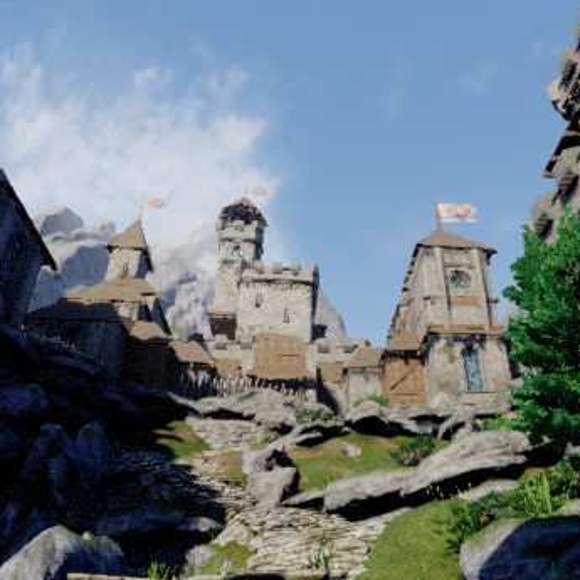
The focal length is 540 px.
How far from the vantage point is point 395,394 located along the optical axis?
41.7m

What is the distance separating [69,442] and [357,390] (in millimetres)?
26152

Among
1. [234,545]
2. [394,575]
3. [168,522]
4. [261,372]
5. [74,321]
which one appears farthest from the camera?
[261,372]

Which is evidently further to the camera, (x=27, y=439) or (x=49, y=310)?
(x=49, y=310)

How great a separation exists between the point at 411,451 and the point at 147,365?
2961 centimetres

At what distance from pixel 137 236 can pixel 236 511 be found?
5029cm

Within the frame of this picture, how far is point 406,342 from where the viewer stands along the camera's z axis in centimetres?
4504

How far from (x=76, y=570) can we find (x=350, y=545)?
20.0 ft

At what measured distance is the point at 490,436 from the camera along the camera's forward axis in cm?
1592

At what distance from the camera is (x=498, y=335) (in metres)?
41.1

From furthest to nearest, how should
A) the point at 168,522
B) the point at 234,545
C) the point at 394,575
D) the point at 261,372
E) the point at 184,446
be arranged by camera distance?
the point at 261,372, the point at 184,446, the point at 168,522, the point at 234,545, the point at 394,575

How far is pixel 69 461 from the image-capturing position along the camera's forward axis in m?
22.8

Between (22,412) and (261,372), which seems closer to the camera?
(22,412)

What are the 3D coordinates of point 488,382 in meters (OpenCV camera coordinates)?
(15.30, 7.22, 39.04)

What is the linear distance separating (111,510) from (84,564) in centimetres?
1252

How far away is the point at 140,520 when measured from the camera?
57.6 ft

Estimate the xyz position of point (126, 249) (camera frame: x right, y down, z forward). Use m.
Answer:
(-17.01, -3.77, 61.88)

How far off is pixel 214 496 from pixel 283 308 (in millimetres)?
54715

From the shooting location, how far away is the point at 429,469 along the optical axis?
52.8ft

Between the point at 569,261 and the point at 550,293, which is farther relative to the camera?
the point at 569,261

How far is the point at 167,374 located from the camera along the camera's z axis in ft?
147

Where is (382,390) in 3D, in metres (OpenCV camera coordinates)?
(8.13, 8.92, 45.10)

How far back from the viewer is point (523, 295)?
20.3 meters
